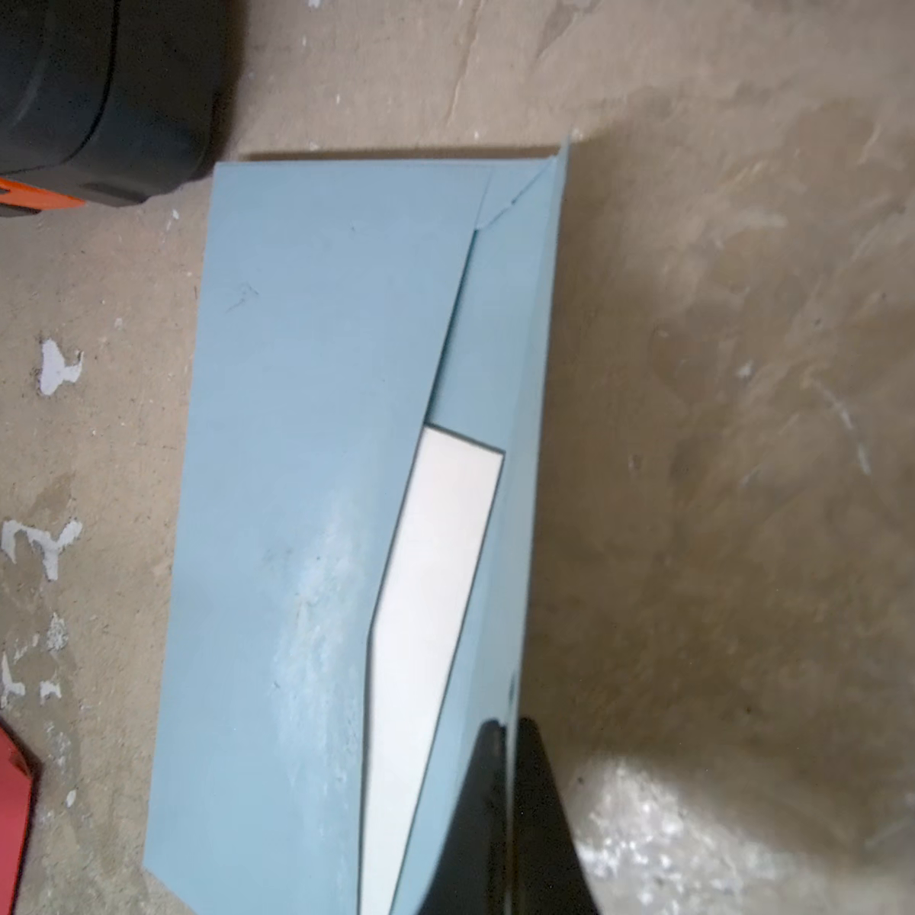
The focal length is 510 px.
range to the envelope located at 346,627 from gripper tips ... 6.2 cm
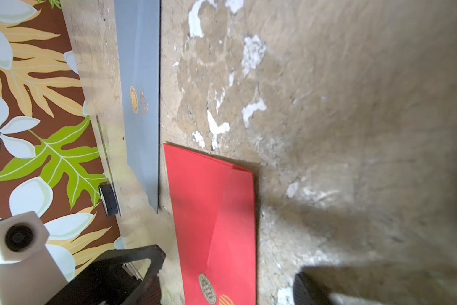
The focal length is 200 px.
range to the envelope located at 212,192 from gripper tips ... 5.0 cm
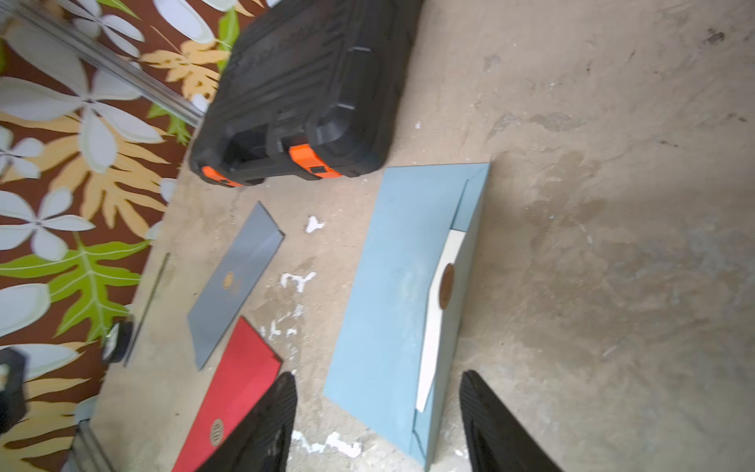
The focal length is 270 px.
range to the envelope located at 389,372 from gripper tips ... 13.7 cm
